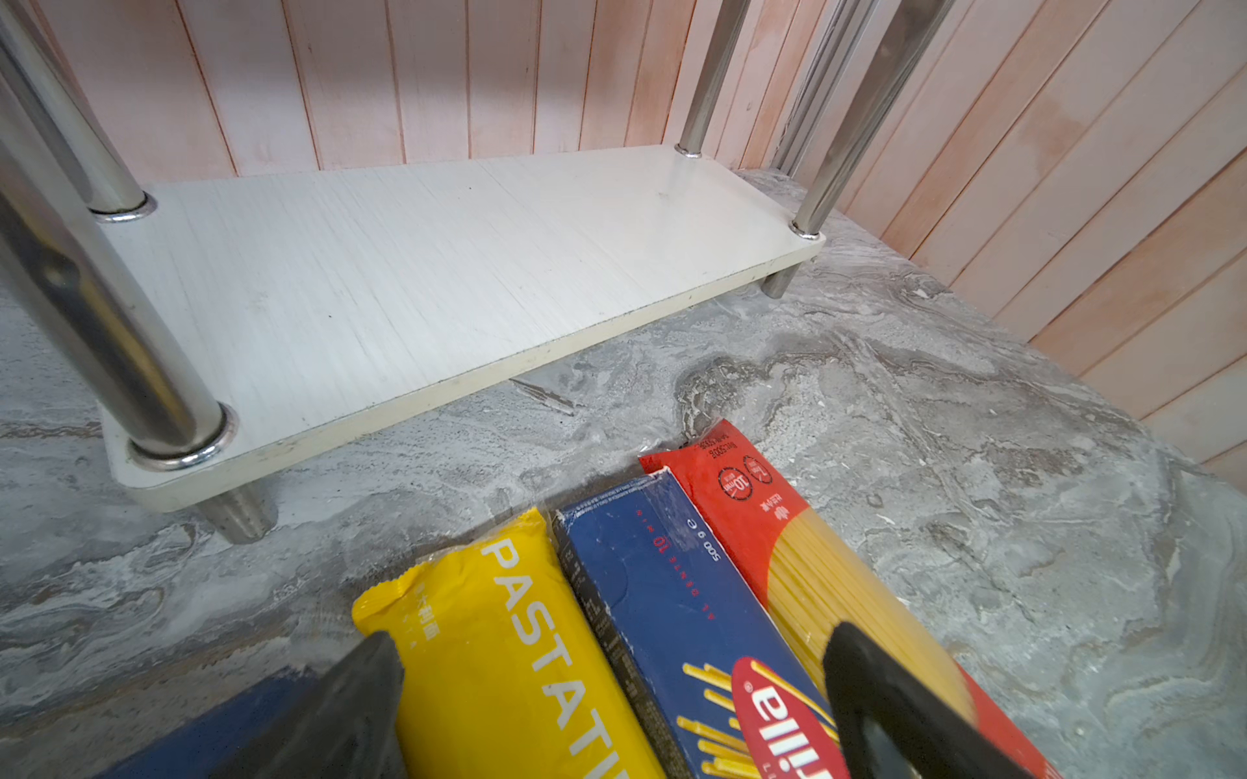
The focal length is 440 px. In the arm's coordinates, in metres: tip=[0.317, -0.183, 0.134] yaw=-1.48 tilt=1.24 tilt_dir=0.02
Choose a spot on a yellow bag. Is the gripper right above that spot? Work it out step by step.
Yellow bag: pixel (513, 704)
Where the gripper would land: (559, 734)
Gap right in the picture ~ -0.018 m
Gap up in the picture ~ 0.008 m
Picture right, in the arm's axes = (cos(yaw), sin(yaw)) = (cos(-1.48), sin(-1.48)) = (0.091, -0.996)
Picture up, in the arm's axes = (-sin(yaw), cos(yaw)) = (0.996, 0.091)
Move = gap right * picture right + gap up * picture up = -0.018 * (0.091, -0.996) + 0.008 * (0.996, 0.091) = (0.006, 0.019) m
New position = tip + move = (0.317, -0.183) + (0.006, 0.019) = (0.323, -0.164) m
Distance to move = sqrt(0.006**2 + 0.019**2) = 0.01992 m
Lined up (within 0.02 m)? 0.01992 < 0.02, so yes
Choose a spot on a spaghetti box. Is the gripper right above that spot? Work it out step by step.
Spaghetti box: pixel (729, 704)
Where the gripper would land: (559, 734)
Gap right in the picture ~ 0.065 m
Gap up in the picture ~ 0.008 m
Picture right, in the arm's axes = (cos(yaw), sin(yaw)) = (cos(-1.48), sin(-1.48)) = (0.091, -0.996)
Picture up, in the arm's axes = (-sin(yaw), cos(yaw)) = (0.996, 0.091)
Move = gap right * picture right + gap up * picture up = 0.065 * (0.091, -0.996) + 0.008 * (0.996, 0.091) = (0.014, -0.064) m
New position = tip + move = (0.317, -0.183) + (0.014, -0.064) = (0.331, -0.247) m
Distance to move = sqrt(0.014**2 + (-0.064)**2) = 0.066 m
Lined up (within 0.02 m)? 0.066 >= 0.02, so no
